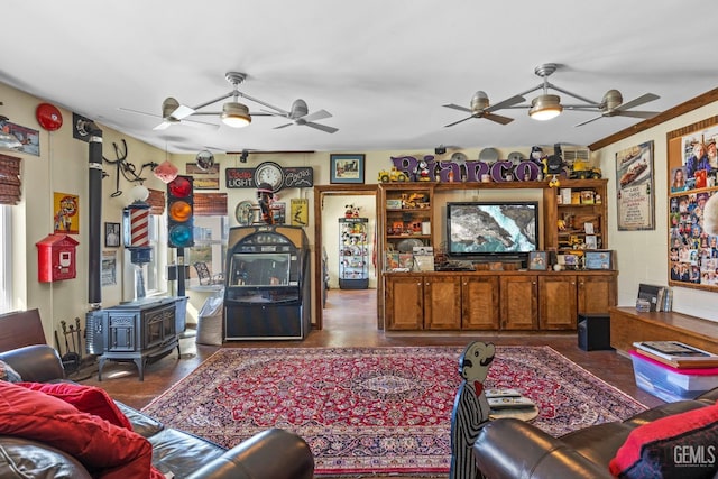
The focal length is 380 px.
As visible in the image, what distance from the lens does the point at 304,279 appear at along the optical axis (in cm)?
494

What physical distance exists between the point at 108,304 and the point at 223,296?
1.22 metres

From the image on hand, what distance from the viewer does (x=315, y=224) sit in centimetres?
546

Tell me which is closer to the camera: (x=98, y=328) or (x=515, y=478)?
(x=515, y=478)

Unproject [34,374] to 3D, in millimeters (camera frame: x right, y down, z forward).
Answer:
(-1829, 758, 2160)

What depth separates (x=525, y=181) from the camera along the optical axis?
519 cm

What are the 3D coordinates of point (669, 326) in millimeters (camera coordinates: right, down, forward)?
(2721, 768, 3365)

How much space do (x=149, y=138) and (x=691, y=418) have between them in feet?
17.7

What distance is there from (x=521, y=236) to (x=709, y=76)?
2.59 meters

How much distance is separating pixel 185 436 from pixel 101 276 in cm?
308

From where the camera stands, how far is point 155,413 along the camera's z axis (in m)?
2.75

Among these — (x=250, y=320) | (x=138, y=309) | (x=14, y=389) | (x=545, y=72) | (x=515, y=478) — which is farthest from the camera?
(x=250, y=320)

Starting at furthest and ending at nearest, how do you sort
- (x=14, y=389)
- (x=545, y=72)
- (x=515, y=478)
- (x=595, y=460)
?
(x=545, y=72) > (x=595, y=460) > (x=515, y=478) > (x=14, y=389)

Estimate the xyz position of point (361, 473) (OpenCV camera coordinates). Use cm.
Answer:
(2, 126, 206)

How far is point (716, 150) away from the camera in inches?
133

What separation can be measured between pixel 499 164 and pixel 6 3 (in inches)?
196

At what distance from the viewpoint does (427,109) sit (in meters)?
3.77

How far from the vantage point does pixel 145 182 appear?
4.95 meters

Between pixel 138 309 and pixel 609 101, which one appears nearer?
pixel 609 101

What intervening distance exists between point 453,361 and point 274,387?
1764 millimetres

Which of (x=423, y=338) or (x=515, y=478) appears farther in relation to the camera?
(x=423, y=338)

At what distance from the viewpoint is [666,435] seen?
0.98 meters

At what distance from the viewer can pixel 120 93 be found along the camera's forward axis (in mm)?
3320
